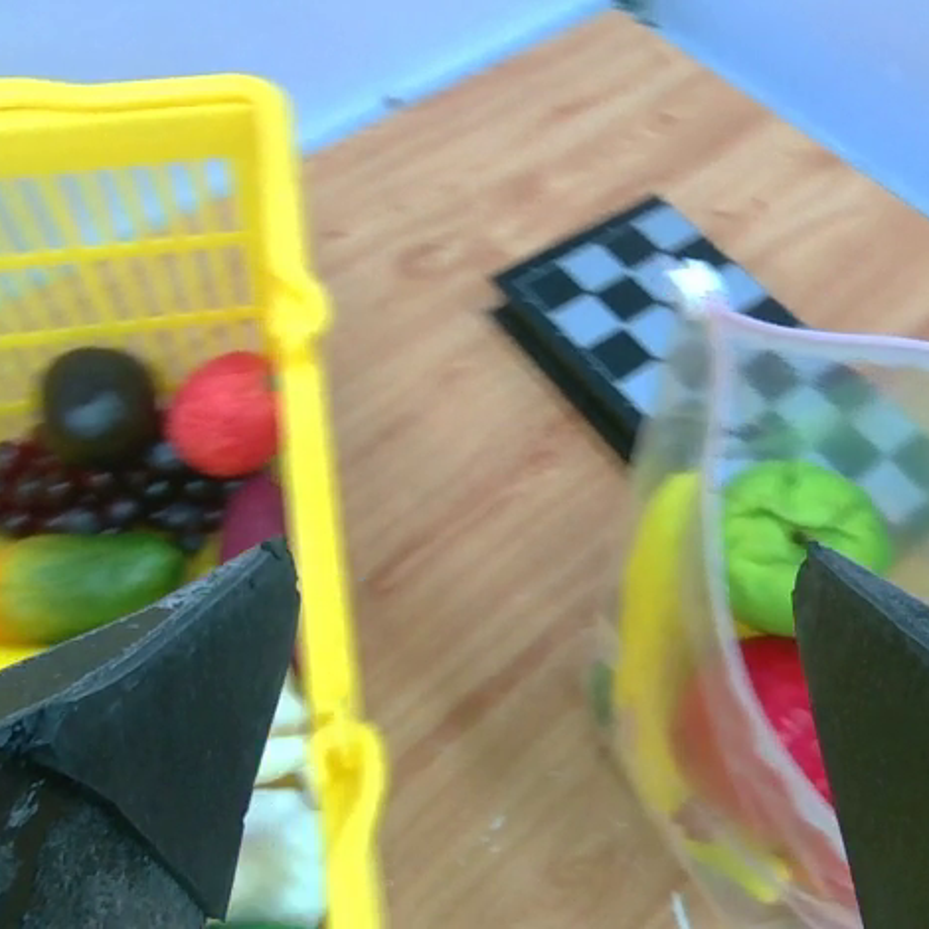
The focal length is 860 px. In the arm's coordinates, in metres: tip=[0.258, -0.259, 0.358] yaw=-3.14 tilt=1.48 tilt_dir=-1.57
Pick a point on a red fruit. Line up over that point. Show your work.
Red fruit: pixel (222, 414)
Where the gripper would land: (515, 870)
Gap right in the picture: about -0.163 m
Gap up in the picture: about 0.202 m
Picture right, in the arm's axes = (cos(yaw), sin(yaw)) = (cos(-3.14), sin(-3.14)) = (-1.000, -0.002)
Picture up, in the arm's axes = (-sin(yaw), cos(yaw)) = (0.002, -1.000)
Move = gap right * picture right + gap up * picture up = -0.163 * (-1.000, -0.002) + 0.202 * (0.002, -1.000) = (0.163, -0.202) m
Target = tip + move = (0.258, -0.259) + (0.163, -0.202) = (0.421, -0.461) m
Distance to move = sqrt(0.163^2 + (-0.202)^2) = 0.260 m
Lined up before moving (within 0.02 m)? 0.260 >= 0.02, so no
